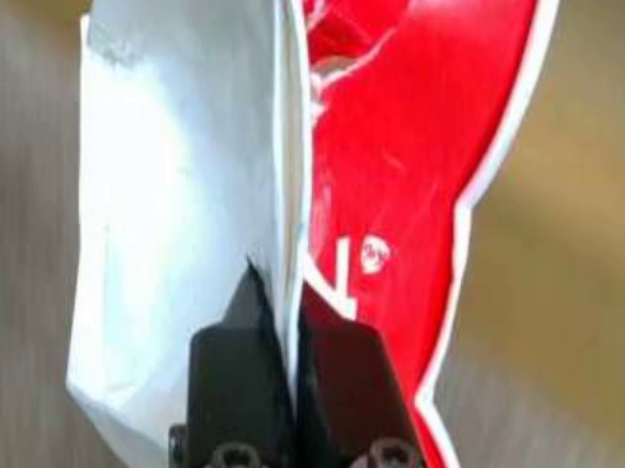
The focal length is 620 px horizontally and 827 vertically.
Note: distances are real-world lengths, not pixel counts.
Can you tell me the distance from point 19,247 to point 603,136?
1.099ft

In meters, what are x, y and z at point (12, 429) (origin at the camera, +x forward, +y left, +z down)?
(0.290, 0.153, 0.074)

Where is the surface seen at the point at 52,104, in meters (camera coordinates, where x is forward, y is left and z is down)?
(0.382, 0.166, -0.063)

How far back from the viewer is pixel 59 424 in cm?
29.9

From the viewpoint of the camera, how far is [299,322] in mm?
125

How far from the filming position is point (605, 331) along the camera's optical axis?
305 mm

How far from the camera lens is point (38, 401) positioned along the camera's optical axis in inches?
11.85

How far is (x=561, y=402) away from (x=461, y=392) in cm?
4.8

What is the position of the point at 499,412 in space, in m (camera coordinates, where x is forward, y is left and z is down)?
(0.338, -0.097, 0.071)

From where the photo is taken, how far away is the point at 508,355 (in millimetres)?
332

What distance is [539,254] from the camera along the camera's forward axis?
31.2cm

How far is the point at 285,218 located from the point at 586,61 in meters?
0.334

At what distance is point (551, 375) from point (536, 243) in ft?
0.172

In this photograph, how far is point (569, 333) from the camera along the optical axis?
0.313 metres

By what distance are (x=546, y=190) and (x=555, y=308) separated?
51 millimetres

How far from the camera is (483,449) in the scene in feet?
1.098

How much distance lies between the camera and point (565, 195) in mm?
340
